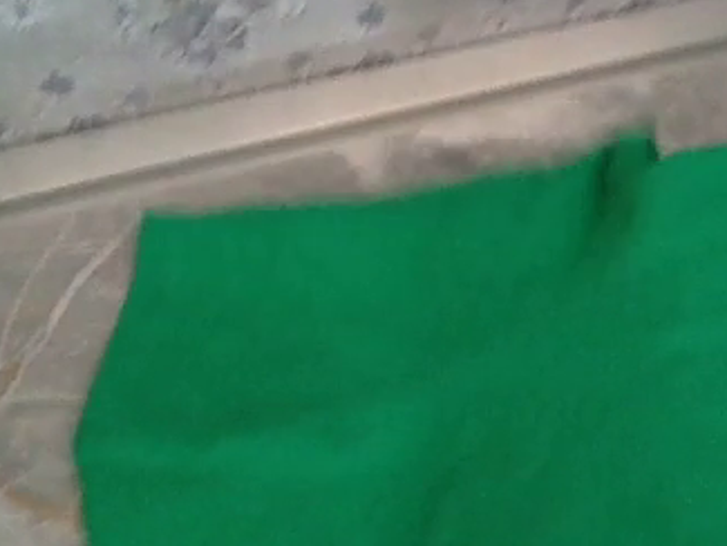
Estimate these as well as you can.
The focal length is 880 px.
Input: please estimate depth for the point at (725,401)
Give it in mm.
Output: 297 millimetres.
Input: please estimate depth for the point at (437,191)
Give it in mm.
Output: 316 millimetres.
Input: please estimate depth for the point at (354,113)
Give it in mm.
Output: 328 millimetres.
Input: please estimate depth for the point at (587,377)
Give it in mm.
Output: 295 millimetres.
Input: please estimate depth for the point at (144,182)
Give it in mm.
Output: 309 millimetres.
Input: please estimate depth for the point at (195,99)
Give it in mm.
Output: 333 millimetres.
